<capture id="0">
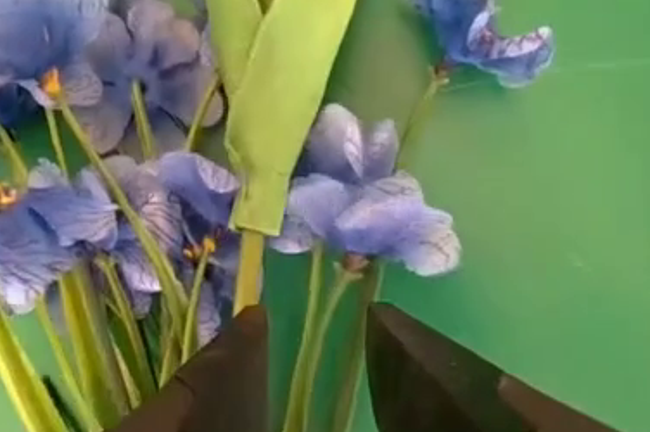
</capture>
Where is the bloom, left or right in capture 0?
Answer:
Right.
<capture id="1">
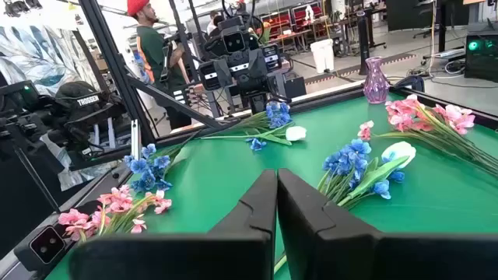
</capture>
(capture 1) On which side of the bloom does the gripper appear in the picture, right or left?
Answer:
Left.
